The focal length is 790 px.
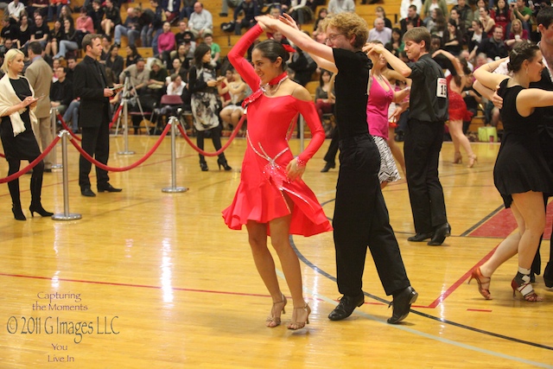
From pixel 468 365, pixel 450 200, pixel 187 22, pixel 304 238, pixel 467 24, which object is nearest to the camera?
pixel 468 365

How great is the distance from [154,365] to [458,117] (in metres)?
9.01

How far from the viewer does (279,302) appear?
5.01 m

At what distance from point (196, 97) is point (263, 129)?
23.8 ft

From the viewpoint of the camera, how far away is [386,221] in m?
4.95

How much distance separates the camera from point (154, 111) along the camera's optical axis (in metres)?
17.7

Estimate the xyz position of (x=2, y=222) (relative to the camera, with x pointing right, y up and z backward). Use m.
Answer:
(-2.94, -0.41, -8.49)

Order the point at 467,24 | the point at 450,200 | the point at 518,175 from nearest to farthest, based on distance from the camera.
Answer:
the point at 518,175 < the point at 450,200 < the point at 467,24

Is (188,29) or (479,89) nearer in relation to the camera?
(479,89)

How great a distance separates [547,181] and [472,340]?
49.2 inches

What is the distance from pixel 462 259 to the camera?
6.70m

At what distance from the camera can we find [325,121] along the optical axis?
16.4m

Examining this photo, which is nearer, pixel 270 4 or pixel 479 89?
pixel 479 89

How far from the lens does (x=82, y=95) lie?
9.95 metres

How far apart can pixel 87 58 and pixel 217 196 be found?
2438 millimetres

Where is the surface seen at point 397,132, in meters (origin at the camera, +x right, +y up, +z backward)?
(2.40, 1.03, -15.65)

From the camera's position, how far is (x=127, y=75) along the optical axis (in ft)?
59.7

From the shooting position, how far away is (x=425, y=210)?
7230mm

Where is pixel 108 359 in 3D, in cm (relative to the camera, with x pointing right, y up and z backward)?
(-95, -98, -445)

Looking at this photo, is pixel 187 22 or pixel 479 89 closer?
pixel 479 89

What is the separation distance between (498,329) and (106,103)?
21.7 feet

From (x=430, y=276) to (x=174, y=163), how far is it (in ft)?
16.4

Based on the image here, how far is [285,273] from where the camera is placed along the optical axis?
16.0ft
